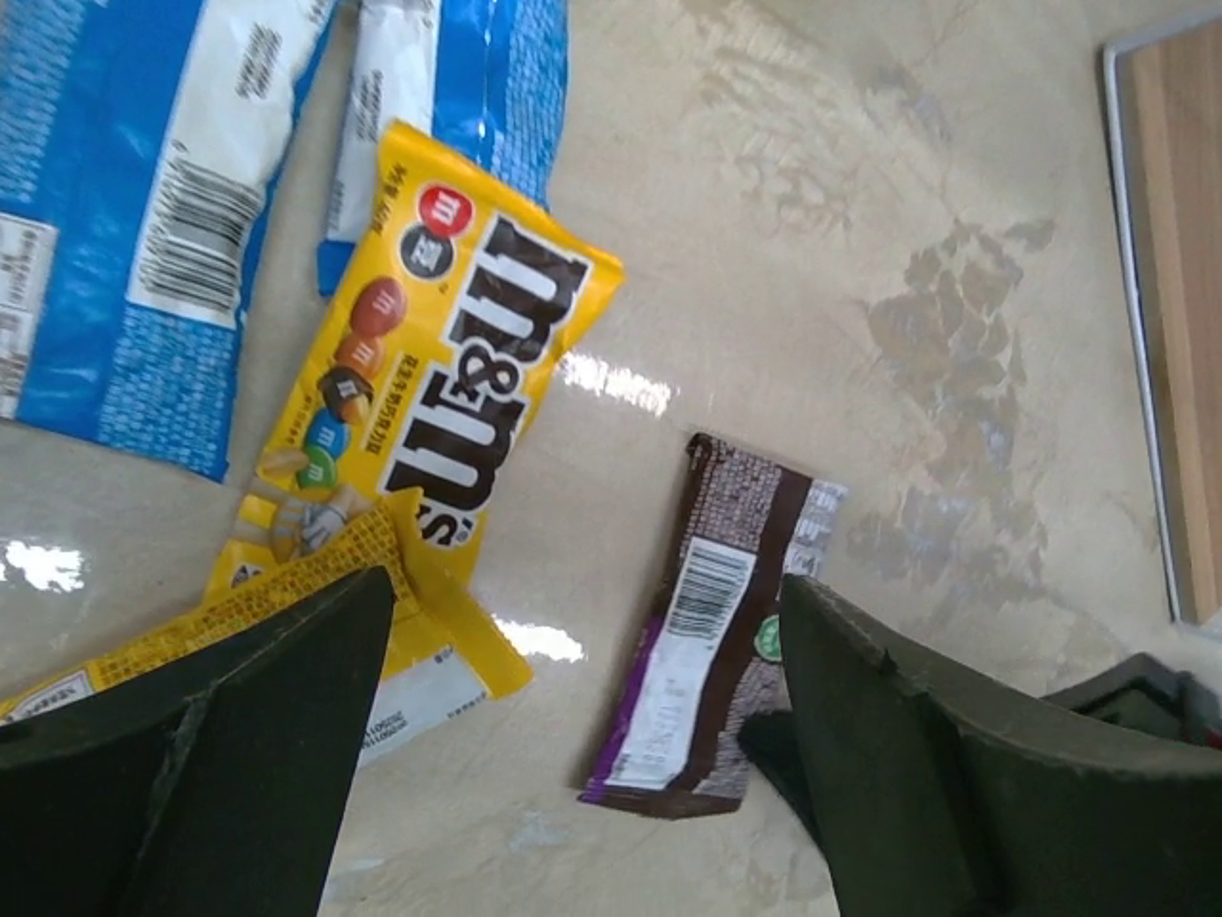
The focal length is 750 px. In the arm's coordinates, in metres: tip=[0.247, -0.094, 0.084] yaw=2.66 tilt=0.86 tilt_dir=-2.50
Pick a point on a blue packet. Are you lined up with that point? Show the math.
Blue packet: at (149, 109)
Spot straight below the gripper: (476, 529)
Error right in the picture ≈ -0.073 m
Error up in the picture ≈ 0.094 m
Picture right, in the arm's axes = (cos(yaw), sin(yaw)) = (cos(2.66), sin(2.66)) = (-0.886, 0.463)
Picture up, in the arm's axes = (-sin(yaw), cos(yaw)) = (-0.463, -0.886)
Move = error right · picture right + error up · picture up = -0.073 · (-0.886, 0.463) + 0.094 · (-0.463, -0.886) = (0.021, -0.117) m
New position = tip + move = (0.247, -0.094) + (0.021, -0.117) = (0.268, -0.211) m
Distance to move = √(0.021² + (-0.117)²) = 0.119 m
Lined up (within 0.02 m)? 0.119 ≥ 0.02, so no
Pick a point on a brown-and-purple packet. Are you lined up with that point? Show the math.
Brown-and-purple packet: at (753, 524)
Spot straight below the gripper: (476, 529)
Error right in the picture ≈ 0.087 m
Error up in the picture ≈ -0.003 m
Picture right, in the arm's axes = (cos(yaw), sin(yaw)) = (cos(2.66), sin(2.66)) = (-0.886, 0.463)
Picture up, in the arm's axes = (-sin(yaw), cos(yaw)) = (-0.463, -0.886)
Move = error right · picture right + error up · picture up = 0.087 · (-0.886, 0.463) + (-0.003) · (-0.463, -0.886) = (-0.076, 0.043) m
New position = tip + move = (0.247, -0.094) + (-0.076, 0.043) = (0.171, -0.051) m
Distance to move = √((-0.076)² + 0.043²) = 0.087 m
Lined up (within 0.02 m)? 0.087 ≥ 0.02, so no
